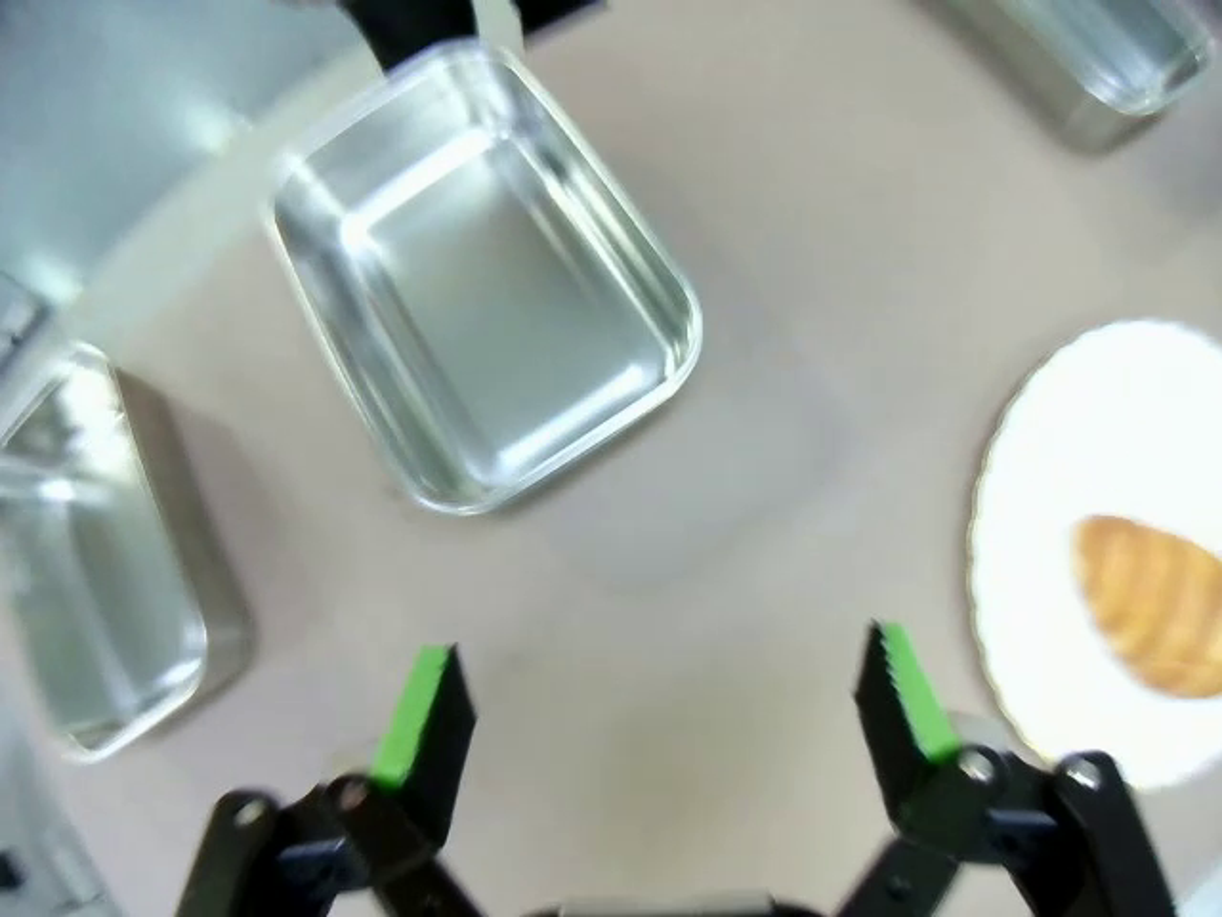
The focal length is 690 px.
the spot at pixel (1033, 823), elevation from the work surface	19.9 cm
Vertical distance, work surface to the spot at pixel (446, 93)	4.3 cm
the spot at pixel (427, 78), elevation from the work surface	5.4 cm
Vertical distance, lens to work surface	29.0 cm
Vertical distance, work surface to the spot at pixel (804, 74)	0.0 cm
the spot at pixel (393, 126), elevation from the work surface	4.2 cm
